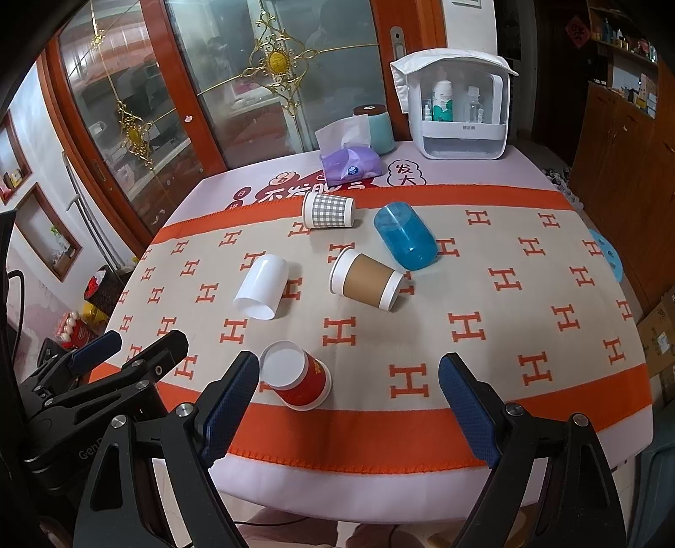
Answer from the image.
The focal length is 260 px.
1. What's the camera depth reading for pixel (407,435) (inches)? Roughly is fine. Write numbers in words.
ten inches
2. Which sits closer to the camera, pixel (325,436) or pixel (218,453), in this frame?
pixel (218,453)
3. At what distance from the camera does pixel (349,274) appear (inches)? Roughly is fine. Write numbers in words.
thirteen inches
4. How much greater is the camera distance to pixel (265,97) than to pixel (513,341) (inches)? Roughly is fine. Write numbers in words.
fourteen inches
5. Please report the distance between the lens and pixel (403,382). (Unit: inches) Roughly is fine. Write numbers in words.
twelve inches
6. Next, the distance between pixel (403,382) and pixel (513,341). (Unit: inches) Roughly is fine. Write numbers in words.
seven inches
